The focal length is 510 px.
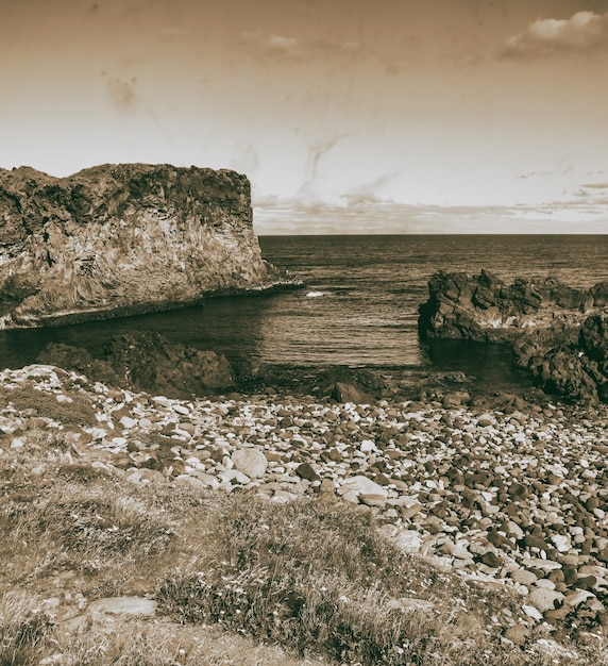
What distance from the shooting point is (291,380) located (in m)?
28.5

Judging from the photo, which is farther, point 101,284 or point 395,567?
point 101,284

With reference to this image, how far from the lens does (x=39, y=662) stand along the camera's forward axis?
165 inches

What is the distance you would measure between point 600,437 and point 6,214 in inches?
2148

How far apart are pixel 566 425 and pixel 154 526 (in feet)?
60.2

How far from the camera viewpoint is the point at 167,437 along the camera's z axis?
15.2m

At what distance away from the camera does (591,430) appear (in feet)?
65.8

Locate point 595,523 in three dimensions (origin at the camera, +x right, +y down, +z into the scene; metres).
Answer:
(6.68, 4.37, 11.73)

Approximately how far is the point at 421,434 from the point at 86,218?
168ft

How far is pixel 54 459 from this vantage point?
34.6 feet

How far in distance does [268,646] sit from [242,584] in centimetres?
113

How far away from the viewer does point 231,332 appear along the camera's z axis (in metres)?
46.4

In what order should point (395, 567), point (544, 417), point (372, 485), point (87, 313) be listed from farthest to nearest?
point (87, 313) → point (544, 417) → point (372, 485) → point (395, 567)

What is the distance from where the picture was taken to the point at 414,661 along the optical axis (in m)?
5.43

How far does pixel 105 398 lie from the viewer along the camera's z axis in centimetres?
1850

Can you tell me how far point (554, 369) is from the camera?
28.8m

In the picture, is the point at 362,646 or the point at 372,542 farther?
the point at 372,542

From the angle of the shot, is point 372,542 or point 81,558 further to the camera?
point 372,542

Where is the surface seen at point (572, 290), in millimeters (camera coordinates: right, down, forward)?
(23056, -3607, 44000)

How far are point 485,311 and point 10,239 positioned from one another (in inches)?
1849

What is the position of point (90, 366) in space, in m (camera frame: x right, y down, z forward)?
(-10.06, 1.58, 24.17)

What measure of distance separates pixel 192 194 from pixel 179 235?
6.91 meters

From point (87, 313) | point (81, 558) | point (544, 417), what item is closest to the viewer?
point (81, 558)
